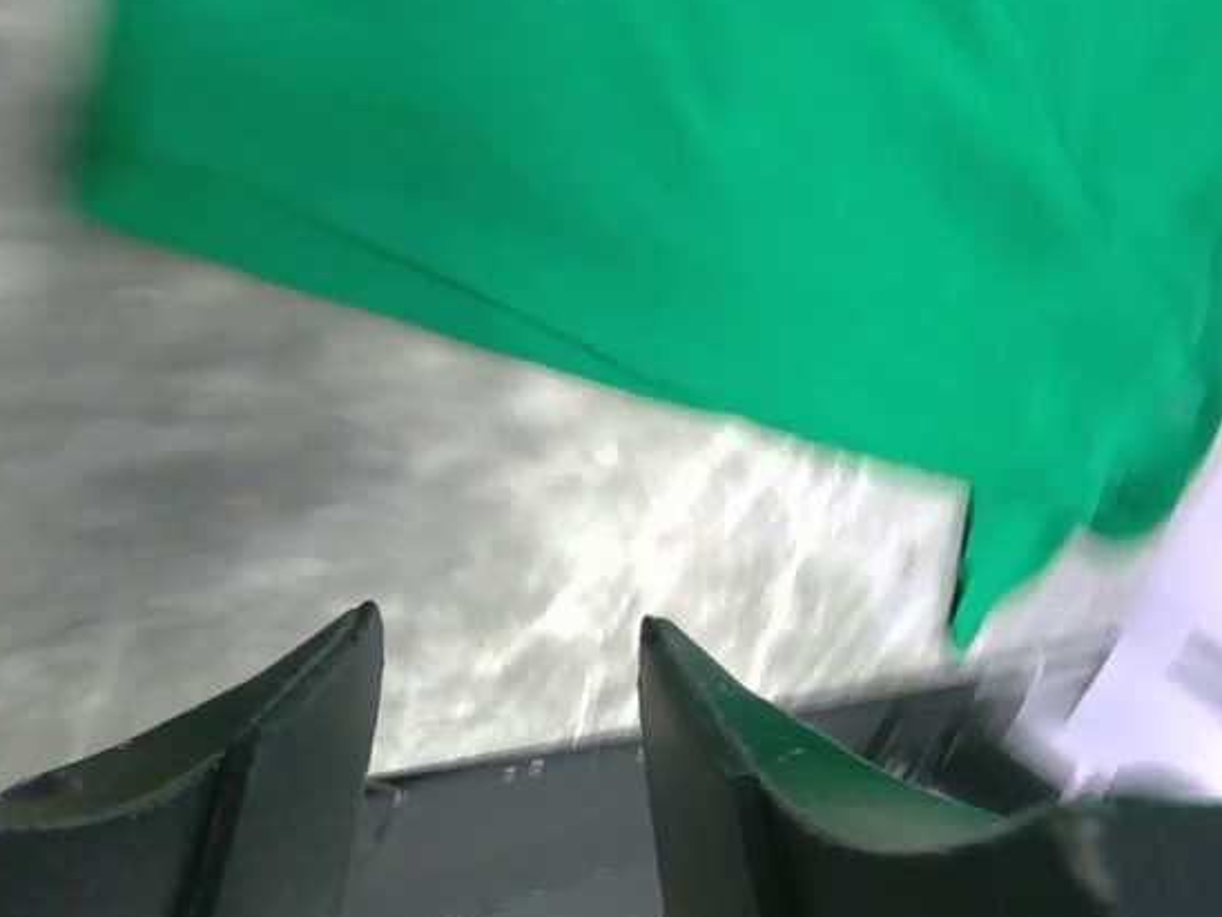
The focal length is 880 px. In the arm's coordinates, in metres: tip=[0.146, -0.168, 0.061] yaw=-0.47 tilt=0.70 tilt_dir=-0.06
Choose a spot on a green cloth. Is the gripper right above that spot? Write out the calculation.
Green cloth: at (919, 226)
Going straight down, the gripper lands at: (360, 492)
Offset right in the picture ≈ 0.175 m
Offset up in the picture ≈ 0.028 m
Picture right, in the arm's axes = (cos(yaw), sin(yaw)) = (cos(-0.47), sin(-0.47)) = (0.892, -0.453)
Picture up, in the arm's axes = (-sin(yaw), cos(yaw)) = (0.453, 0.892)
Move = offset right × picture right + offset up × picture up = 0.175 × (0.892, -0.453) + 0.028 × (0.453, 0.892) = (0.169, -0.054) m
Goal = tip + move = (0.146, -0.168) + (0.169, -0.054) = (0.315, -0.222) m
Length of the move = √(0.169² + (-0.054)²) = 0.177 m
Lined up (within 0.02 m)? 0.177 ≥ 0.02, so no
